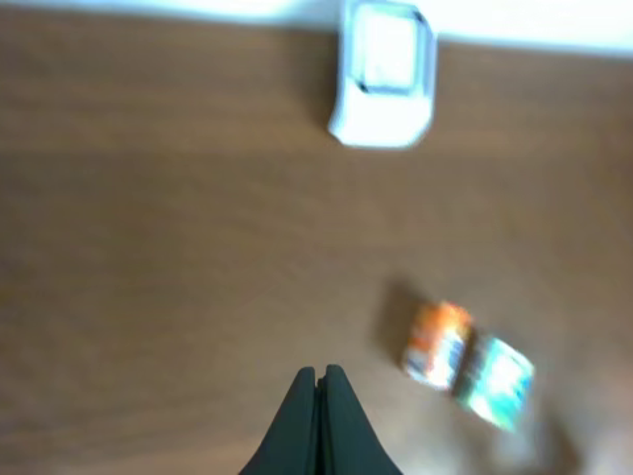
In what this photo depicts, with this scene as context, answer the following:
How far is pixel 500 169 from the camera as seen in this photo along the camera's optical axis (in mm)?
514

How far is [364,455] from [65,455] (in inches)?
15.92

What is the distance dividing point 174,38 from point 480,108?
0.36 meters

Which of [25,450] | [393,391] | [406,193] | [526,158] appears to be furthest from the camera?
[526,158]

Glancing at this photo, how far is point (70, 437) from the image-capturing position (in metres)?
0.37

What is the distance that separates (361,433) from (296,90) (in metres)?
0.45

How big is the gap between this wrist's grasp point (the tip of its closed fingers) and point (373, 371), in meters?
0.36

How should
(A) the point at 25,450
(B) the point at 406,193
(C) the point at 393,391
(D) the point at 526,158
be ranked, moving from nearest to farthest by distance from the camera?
(A) the point at 25,450
(C) the point at 393,391
(B) the point at 406,193
(D) the point at 526,158

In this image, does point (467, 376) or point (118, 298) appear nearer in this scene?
point (118, 298)

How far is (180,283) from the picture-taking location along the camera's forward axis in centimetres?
41.0

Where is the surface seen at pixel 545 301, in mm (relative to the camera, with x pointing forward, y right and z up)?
(494, 268, -75)

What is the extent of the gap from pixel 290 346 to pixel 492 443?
241 millimetres

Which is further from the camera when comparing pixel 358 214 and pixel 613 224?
pixel 613 224

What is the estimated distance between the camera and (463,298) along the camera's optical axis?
47.1 centimetres

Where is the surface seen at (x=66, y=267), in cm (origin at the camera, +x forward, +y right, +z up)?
(39.2, -22.7, -2.7)

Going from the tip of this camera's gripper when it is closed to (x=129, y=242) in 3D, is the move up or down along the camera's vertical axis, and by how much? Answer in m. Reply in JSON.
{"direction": "up", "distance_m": 0.030}

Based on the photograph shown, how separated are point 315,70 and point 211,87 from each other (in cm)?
11.8

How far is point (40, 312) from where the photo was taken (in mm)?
380

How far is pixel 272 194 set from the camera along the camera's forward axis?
1.462 feet

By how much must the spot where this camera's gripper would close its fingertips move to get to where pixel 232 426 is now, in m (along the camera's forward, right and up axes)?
(0.301, -0.079, -0.141)

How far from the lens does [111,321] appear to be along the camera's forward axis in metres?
0.39

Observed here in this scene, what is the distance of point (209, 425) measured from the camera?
39.2cm

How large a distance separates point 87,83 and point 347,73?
0.26m

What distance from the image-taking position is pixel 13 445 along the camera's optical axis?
1.172 ft

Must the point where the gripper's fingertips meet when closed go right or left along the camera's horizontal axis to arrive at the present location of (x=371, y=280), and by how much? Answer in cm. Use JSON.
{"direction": "right", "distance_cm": 5.7}

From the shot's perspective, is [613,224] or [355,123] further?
[613,224]

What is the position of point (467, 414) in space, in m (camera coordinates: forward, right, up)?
(0.447, 0.160, -0.188)
